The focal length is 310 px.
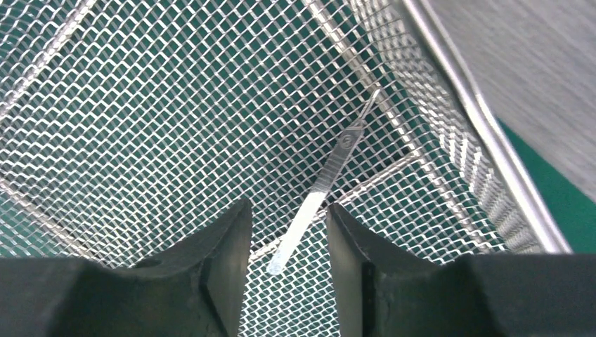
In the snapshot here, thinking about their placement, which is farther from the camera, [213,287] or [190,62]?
[190,62]

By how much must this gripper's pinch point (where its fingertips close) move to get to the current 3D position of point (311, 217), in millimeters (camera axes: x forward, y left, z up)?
(24, -13, -8)

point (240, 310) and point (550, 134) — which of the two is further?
point (550, 134)

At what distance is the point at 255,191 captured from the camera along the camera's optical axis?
173 mm

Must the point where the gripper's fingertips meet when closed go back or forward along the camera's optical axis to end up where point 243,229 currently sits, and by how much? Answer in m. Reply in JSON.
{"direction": "back", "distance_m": 0.023}

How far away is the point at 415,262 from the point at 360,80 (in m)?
0.098

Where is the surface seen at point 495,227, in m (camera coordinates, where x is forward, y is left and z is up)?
(0.158, -0.106, -0.029)

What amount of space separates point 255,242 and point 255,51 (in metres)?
0.110

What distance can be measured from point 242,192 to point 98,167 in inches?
3.42

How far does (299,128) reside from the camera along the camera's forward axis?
0.157 meters

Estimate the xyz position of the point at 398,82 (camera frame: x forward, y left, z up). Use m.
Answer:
(0.143, -0.049, 0.042)

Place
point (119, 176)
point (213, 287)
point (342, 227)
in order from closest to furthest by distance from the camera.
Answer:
1. point (213, 287)
2. point (342, 227)
3. point (119, 176)

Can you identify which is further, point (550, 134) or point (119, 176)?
point (119, 176)

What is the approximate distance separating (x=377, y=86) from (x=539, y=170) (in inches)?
3.82

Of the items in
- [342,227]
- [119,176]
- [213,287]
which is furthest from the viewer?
[119,176]

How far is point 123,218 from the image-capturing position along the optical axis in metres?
0.190

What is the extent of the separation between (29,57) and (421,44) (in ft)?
0.624

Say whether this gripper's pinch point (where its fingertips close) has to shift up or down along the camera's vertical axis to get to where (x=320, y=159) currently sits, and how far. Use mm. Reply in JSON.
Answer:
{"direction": "up", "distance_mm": 25}

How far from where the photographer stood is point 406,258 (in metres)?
0.078

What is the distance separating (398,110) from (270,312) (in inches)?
6.15

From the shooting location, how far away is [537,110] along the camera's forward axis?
0.477 feet

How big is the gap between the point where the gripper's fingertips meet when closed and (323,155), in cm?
3.5

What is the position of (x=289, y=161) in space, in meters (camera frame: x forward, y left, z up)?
(0.164, 0.003, 0.006)

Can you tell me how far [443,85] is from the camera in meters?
0.083

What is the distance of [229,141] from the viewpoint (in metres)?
0.163

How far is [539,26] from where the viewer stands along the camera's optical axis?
13.2cm

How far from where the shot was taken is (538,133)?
149 mm
